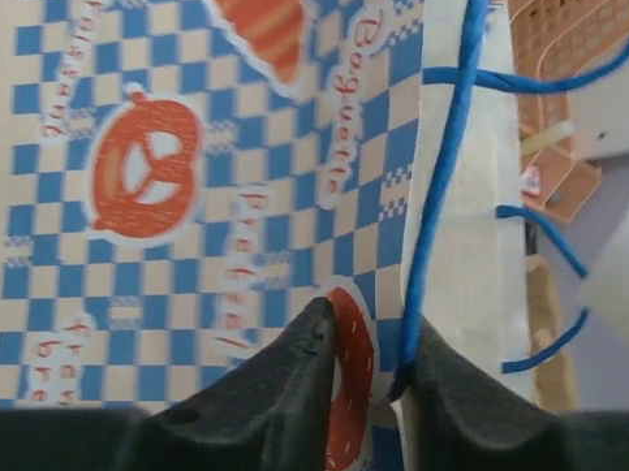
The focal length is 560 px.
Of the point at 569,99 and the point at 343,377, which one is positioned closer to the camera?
the point at 343,377

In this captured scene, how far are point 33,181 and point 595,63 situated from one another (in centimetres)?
71.4

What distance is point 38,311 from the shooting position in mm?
220

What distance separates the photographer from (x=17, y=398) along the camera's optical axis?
0.22 m

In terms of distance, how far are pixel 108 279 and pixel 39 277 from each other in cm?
3.1

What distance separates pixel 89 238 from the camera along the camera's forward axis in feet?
0.71

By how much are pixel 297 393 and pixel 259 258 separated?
106mm

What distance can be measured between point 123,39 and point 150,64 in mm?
16

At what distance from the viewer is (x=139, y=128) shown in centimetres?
21.4

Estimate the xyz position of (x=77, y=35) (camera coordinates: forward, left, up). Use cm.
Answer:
(22.8, 9.1, 7.7)

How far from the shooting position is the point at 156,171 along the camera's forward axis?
0.21 metres

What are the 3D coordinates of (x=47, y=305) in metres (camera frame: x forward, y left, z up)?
(0.219, 0.098, -0.026)

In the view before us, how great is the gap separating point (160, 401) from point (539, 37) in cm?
77.2

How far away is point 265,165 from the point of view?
19.7cm

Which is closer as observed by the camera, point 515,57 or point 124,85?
point 124,85

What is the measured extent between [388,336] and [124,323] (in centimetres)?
11.8

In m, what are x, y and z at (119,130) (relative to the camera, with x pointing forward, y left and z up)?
(0.217, 0.071, 0.039)

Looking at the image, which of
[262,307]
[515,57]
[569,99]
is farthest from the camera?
[515,57]

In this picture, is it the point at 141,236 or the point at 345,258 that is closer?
the point at 345,258

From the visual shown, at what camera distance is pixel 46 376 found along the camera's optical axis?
0.21 meters

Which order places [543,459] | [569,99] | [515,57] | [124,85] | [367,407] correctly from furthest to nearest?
[515,57]
[569,99]
[124,85]
[367,407]
[543,459]

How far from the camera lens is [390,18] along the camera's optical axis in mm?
140

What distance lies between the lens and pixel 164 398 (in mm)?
196
